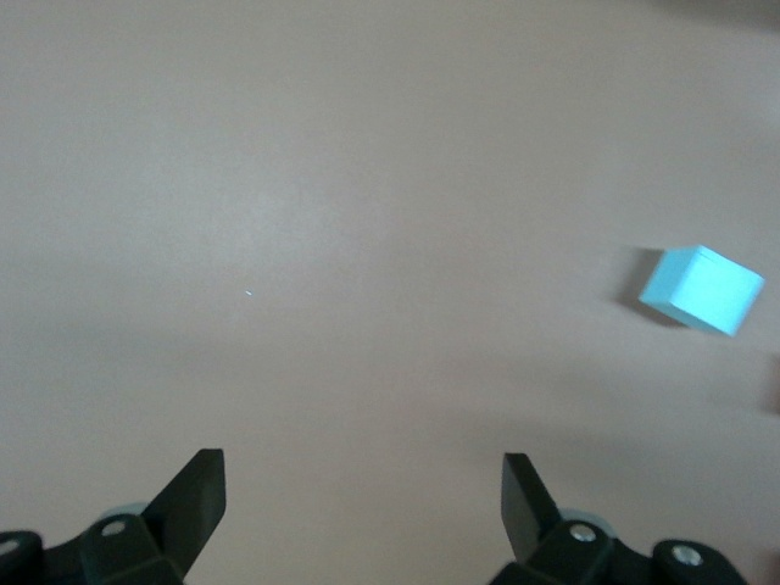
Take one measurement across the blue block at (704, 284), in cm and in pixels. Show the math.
Real size ≈ 7.2 cm
Opposite edges: (684, 324), (720, 254)
Size in pixels = sqrt((720 - 684)^2 + (324 - 254)^2) = 79 px
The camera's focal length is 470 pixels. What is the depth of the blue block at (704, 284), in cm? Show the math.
Distance from the camera = focal length * real size / size in pixels = 470 * 7.2 / 79 = 42.8 cm
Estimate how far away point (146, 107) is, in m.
0.50
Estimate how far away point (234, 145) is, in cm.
49.6
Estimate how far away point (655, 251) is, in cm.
48.0
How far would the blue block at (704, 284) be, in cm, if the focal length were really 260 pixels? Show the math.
Distance from the camera = focal length * real size / size in pixels = 260 * 7.2 / 79 = 23.7 cm
